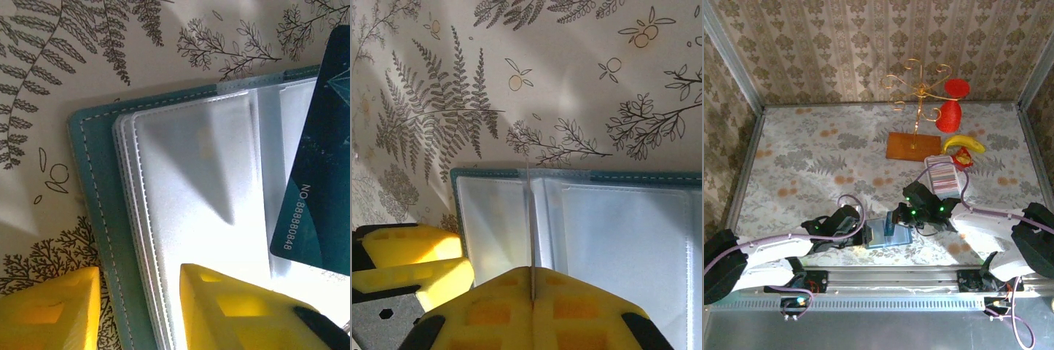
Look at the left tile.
**Question:** what's the side-to-side gap from the fingers to the teal card holder at pixel [90, 219]
Report lengths in centimeters. Answer in a sentence.
**Answer:** Relative to the jaws, the side-to-side position of the teal card holder at pixel [90, 219] is 1.6 cm left.

**Question:** What horizontal-and-vertical displacement aligns the gripper with the dark teal credit card at pixel [329, 161]? Report lengths in centimeters. Answer in a sentence.
**Answer:** Relative to where the gripper currently aims, the dark teal credit card at pixel [329, 161] lies 6.7 cm right and 3.3 cm up.

**Question:** Could you estimate how far the teal card holder at pixel [90, 219] is from the camera? Report lengths in centimeters. Answer in a sentence.
**Answer:** In this image, the depth of the teal card holder at pixel [90, 219] is roughly 9.0 cm.

